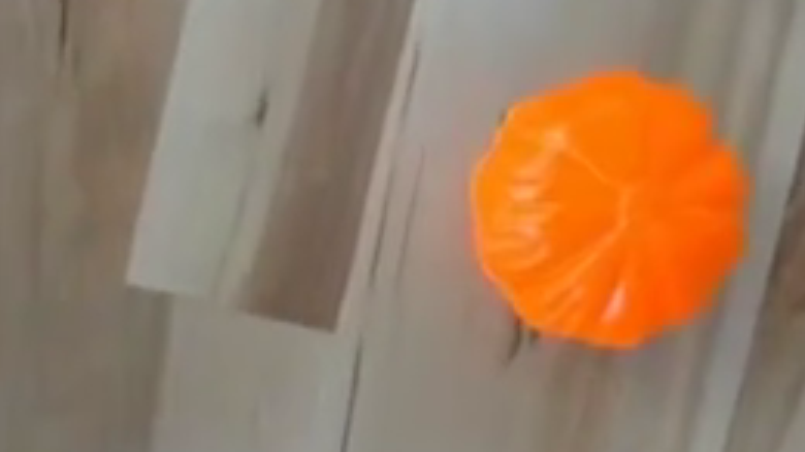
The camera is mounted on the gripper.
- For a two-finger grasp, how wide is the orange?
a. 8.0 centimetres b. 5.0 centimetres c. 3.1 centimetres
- b
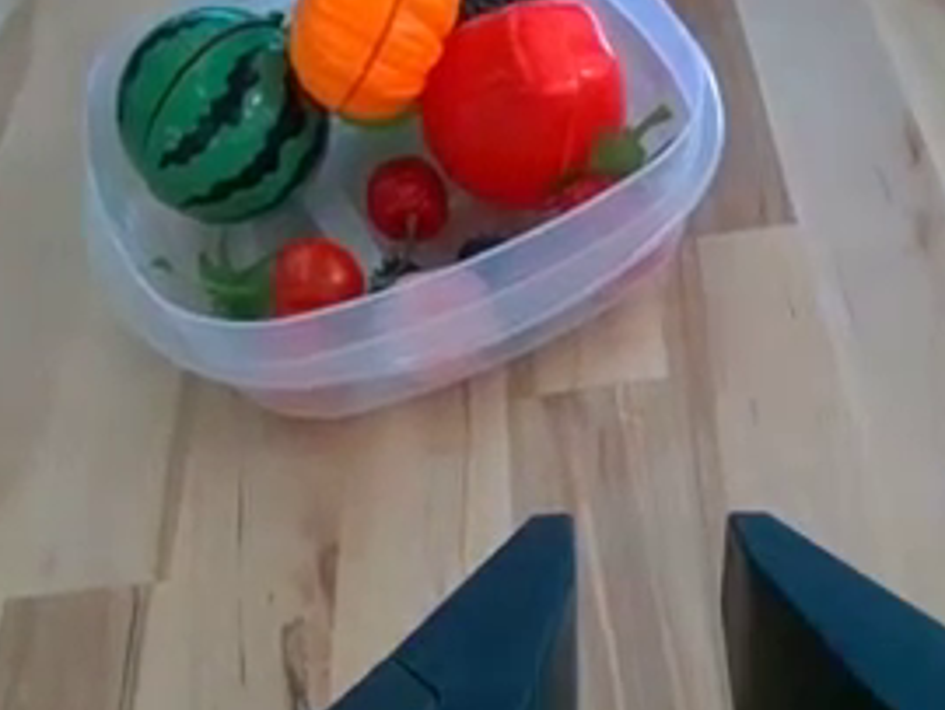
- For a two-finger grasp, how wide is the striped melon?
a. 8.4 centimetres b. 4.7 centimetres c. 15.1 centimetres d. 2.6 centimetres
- b
